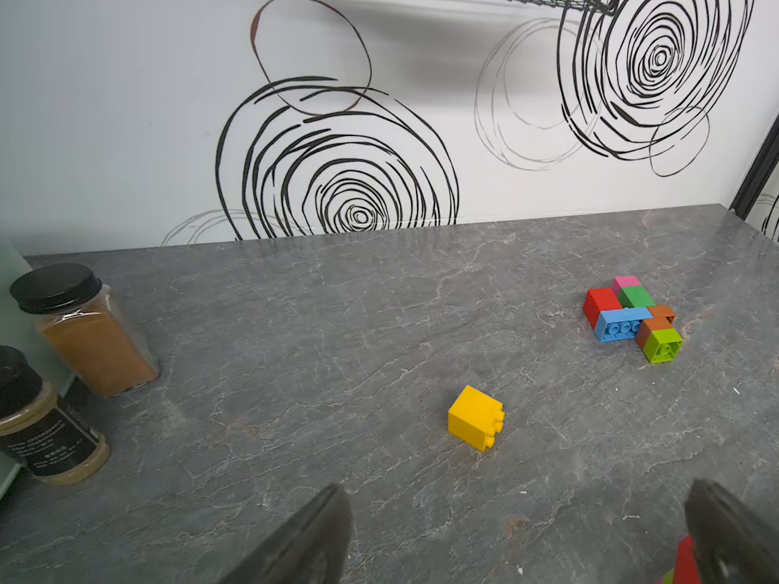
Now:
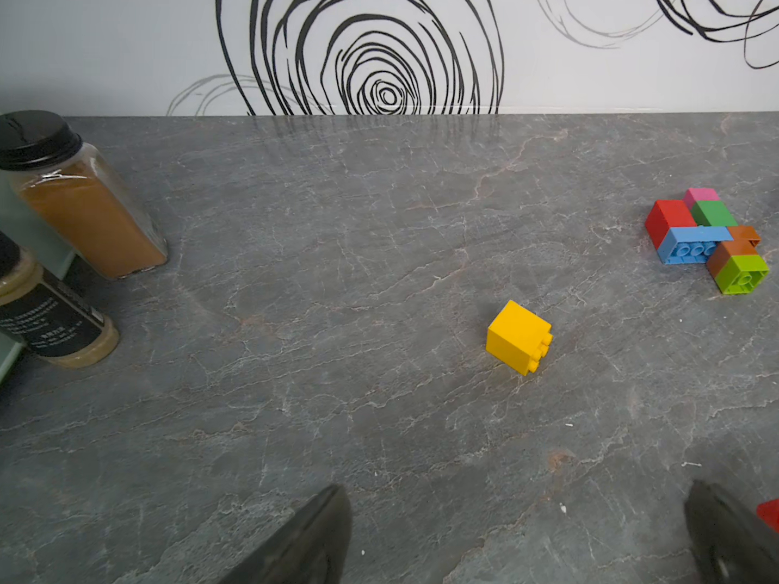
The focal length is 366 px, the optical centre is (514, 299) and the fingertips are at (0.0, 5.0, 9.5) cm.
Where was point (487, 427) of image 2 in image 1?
[450, 501]
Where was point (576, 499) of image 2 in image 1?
[531, 560]
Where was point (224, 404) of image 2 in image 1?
[208, 505]
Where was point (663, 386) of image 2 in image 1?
[604, 449]
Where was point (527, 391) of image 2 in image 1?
[485, 465]
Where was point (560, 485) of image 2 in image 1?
[517, 549]
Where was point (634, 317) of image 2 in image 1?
[577, 390]
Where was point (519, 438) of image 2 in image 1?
[479, 509]
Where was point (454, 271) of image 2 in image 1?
[419, 363]
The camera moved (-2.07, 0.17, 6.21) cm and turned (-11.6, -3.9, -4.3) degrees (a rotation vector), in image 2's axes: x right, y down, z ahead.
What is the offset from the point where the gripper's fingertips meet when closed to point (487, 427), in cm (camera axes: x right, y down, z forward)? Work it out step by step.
Match in image 1: (450, 501)
Lens distortion: small, but non-square pixels can throw off triangulation
Depth by eye: about 26.4 cm
Right of the camera: about -2.0 cm
Down from the camera: about 8.6 cm
Offset = (right, down, depth) - fingertips = (-2.0, 8.6, 26.4) - (0.0, 5.0, 9.5) = (-2.0, 3.6, 16.9) cm
Between the fingers? no
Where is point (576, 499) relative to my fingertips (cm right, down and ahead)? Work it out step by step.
Match in image 1: (531, 560)
Lens distortion: small
Without the rotation = (531, 560) rotated by (11.6, 3.9, 4.3) degrees = (538, 463)
Shift in x = 538 - 576 = -38 px
Pixels from centre = 538 - 514 = 24 px
Depth = (focal length * move right - pixels from centre * move ahead) / shift = (366 * (-2.07) - 24 * 6.21) / (-38) = (-757.62 - 149.04) / (-38) = -906.66 / (-38) = 23.9 cm
Right of the camera: about 4.0 cm
Down from the camera: about 12.2 cm
Offset = (right, down, depth) - fingertips = (4.0, 12.2, 23.9) - (0.0, 5.0, 9.5) = (4.0, 7.2, 14.4) cm
Between the fingers? no
